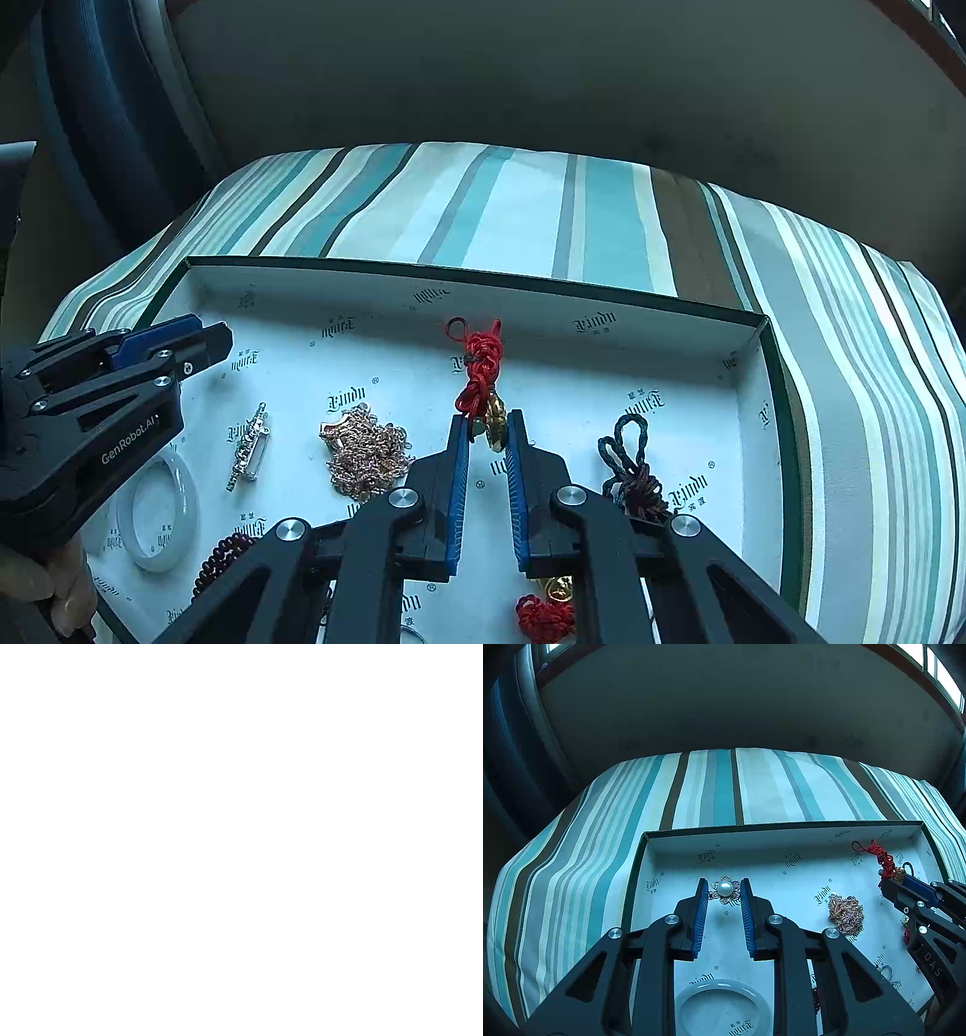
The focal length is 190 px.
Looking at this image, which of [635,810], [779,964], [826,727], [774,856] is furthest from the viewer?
[826,727]

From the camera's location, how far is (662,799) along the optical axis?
243mm

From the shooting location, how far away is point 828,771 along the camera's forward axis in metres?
0.254

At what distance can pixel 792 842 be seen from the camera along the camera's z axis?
0.506 feet

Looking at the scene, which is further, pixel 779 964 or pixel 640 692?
pixel 640 692

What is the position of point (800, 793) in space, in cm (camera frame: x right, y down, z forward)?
(9.6, -5.8, 21.4)

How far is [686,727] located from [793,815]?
1.493 feet

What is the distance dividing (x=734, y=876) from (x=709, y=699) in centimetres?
48.7

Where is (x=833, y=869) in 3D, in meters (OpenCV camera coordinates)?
(0.102, 0.028, 0.151)

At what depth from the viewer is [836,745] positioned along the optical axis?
49.8cm

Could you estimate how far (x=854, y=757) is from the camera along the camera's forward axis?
52.4 cm

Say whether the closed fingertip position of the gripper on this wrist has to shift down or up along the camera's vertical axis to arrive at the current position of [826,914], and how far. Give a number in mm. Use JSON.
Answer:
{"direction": "down", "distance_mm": 27}

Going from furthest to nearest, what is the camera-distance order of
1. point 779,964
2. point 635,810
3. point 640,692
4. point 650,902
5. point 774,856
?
point 640,692 > point 635,810 > point 774,856 > point 650,902 > point 779,964

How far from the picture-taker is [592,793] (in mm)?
278

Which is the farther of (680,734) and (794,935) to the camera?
(680,734)

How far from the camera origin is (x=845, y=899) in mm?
129

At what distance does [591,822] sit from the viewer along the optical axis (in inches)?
8.97

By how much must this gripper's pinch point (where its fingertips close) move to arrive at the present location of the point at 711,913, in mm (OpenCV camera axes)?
(-9, 23, 6)

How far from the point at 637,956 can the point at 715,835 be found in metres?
0.105

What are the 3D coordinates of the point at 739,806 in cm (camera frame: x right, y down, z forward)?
(1.8, -3.7, 20.7)

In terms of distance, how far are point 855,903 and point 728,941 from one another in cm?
11.3

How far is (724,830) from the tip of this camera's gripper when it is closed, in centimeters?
4.4

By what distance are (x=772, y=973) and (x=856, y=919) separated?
0.272ft

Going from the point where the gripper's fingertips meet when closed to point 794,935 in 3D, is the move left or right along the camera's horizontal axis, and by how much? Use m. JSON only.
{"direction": "right", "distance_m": 0.030}

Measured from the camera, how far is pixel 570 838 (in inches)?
8.69

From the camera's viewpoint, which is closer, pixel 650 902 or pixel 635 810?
pixel 650 902

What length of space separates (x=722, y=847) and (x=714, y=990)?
11.6 centimetres
